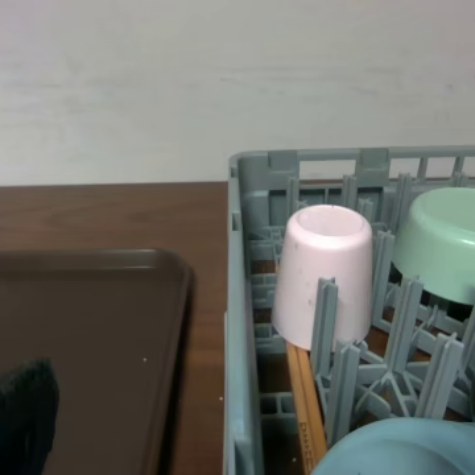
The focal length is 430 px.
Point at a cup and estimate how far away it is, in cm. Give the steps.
Pixel: (325, 252)
Opposite edges: (277, 275), (371, 278)
Size in the image = √((371 - 277)² + (278 - 275)²) = 94 px
Actual size ≈ 6.2 cm
Distance from the camera = focal length · actual size / size in the image = 430 · 6.2 / 94 = 28.4 cm
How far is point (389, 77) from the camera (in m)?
0.551
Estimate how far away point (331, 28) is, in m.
0.522
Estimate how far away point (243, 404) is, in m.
0.168
